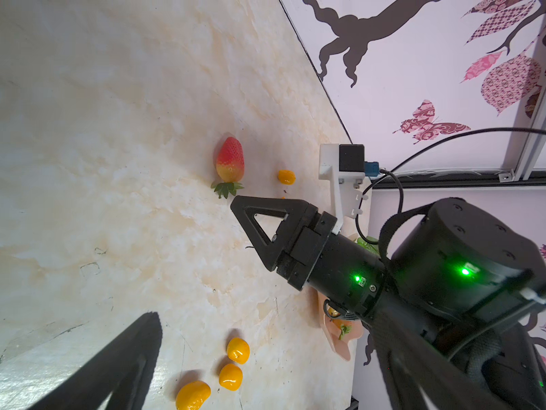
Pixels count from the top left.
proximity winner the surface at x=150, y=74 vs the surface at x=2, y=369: The surface at x=2, y=369.
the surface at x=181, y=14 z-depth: 9.8 inches.
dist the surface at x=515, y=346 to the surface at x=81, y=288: 13.4 inches.
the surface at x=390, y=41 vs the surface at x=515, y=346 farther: The surface at x=390, y=41.
